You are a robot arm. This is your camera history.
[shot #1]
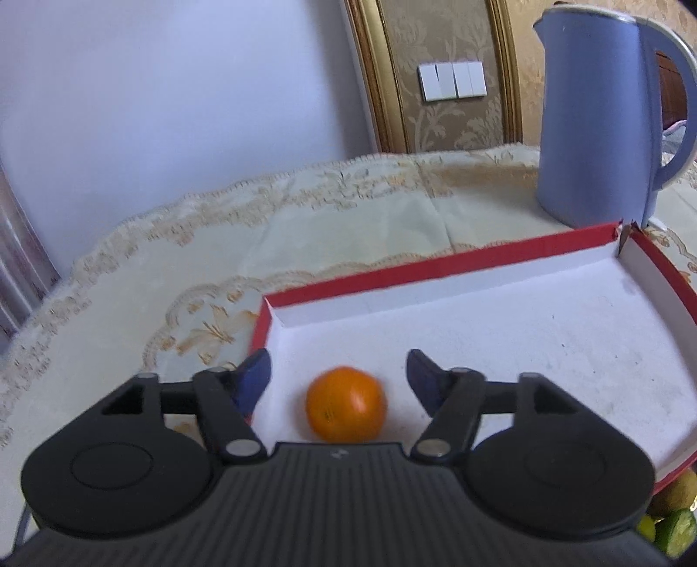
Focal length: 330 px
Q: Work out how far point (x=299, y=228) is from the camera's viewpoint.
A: approximately 15.0 inches
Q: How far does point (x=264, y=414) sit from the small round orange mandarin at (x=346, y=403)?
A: approximately 2.7 inches
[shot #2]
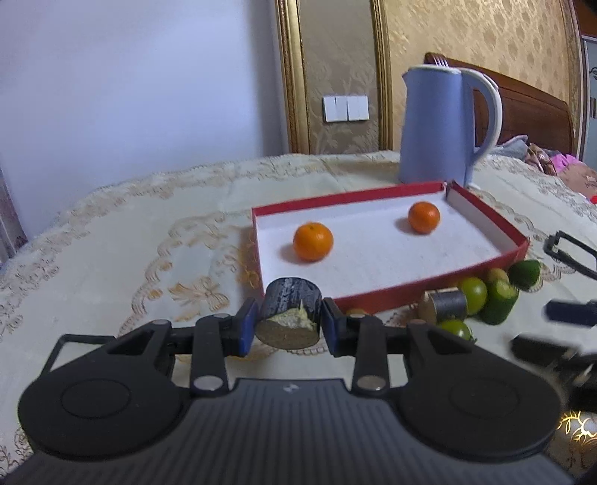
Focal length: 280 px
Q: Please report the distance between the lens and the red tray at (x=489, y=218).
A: approximately 12.5 inches
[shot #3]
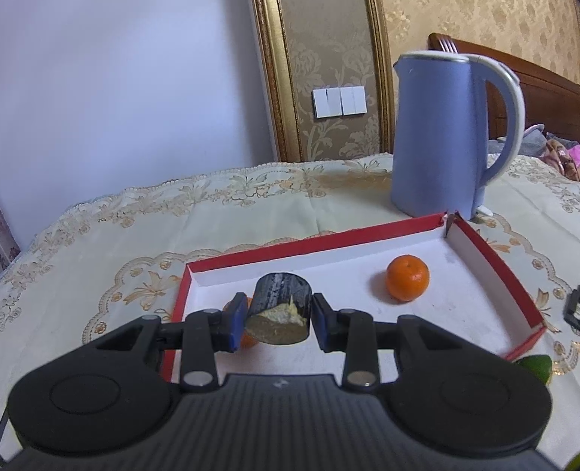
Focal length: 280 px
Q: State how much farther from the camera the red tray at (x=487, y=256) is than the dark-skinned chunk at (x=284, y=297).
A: approximately 4.3 inches
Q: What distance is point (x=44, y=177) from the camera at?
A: approximately 28.7 inches
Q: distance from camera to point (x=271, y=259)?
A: approximately 11.9 inches
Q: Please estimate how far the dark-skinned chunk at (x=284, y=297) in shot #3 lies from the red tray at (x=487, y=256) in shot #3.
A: approximately 9.4 inches
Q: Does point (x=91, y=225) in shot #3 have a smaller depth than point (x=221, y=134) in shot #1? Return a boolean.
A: true
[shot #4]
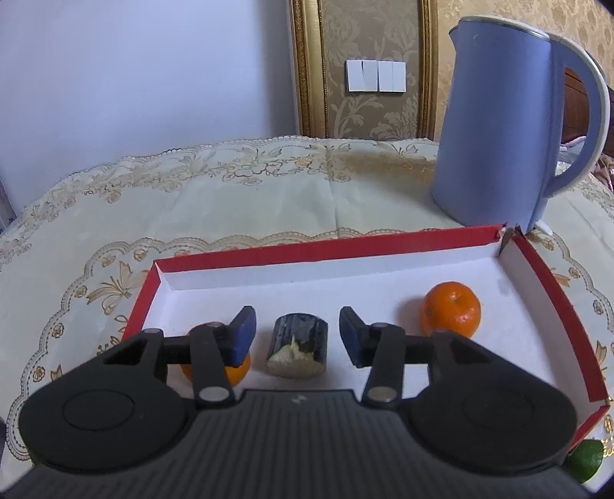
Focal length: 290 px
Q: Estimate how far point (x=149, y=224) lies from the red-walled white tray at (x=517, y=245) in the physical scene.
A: approximately 16.0 inches
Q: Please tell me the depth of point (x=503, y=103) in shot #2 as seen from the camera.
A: approximately 39.2 inches
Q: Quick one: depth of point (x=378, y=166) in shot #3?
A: approximately 21.5 inches
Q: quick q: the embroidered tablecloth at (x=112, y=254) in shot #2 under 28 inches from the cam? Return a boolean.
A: true
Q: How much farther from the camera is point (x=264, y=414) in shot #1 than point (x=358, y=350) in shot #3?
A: 4.5 inches
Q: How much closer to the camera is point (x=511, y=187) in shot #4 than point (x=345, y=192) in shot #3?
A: 9.3 inches
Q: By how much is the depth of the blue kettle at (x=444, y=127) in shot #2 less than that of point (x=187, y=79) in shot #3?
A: 13.3 inches
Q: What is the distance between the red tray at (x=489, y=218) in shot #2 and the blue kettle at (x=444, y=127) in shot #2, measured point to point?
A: approximately 7.1 inches
